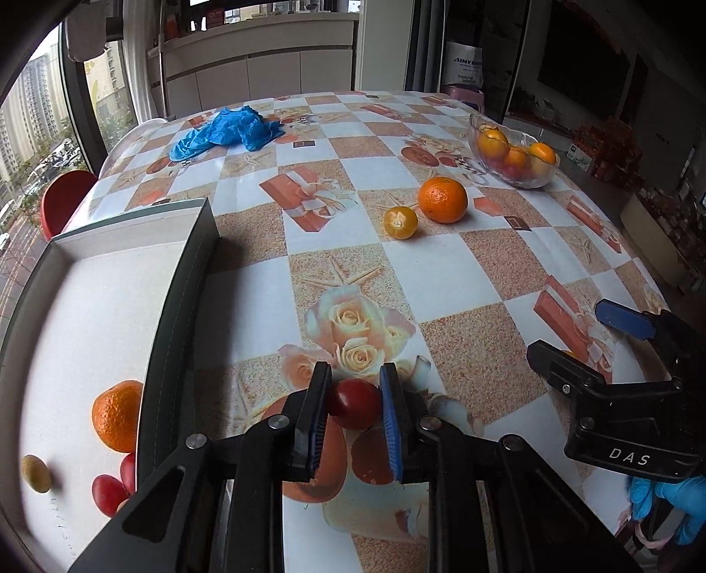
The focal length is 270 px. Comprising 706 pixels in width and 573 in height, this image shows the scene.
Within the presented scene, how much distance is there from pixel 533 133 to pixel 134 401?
2.938 meters

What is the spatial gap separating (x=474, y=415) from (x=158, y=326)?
155 millimetres

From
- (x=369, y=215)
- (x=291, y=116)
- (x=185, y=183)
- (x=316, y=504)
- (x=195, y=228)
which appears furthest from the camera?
(x=291, y=116)

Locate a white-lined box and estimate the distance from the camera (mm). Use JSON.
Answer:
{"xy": [185, 282], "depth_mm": 128}

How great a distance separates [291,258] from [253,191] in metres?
0.098

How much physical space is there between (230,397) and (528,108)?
9.714 feet

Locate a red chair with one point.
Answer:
(62, 203)

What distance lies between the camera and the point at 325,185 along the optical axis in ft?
0.727

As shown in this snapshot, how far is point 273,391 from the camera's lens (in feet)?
0.398

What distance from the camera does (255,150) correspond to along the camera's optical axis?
270 millimetres

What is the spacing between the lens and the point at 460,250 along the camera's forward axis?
0.183 m

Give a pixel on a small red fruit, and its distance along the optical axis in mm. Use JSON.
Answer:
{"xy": [354, 403], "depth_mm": 105}

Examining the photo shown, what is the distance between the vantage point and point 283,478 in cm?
6.5

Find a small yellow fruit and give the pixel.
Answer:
[35,474]

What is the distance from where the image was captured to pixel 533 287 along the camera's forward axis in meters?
0.168

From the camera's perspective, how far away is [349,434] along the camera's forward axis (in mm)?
112

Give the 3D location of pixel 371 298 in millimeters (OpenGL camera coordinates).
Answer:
(9, 2, -155)

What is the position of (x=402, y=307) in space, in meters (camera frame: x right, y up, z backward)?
(0.026, -0.003, -0.153)

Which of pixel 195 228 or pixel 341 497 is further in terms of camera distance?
pixel 195 228

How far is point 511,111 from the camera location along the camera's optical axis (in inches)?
65.44
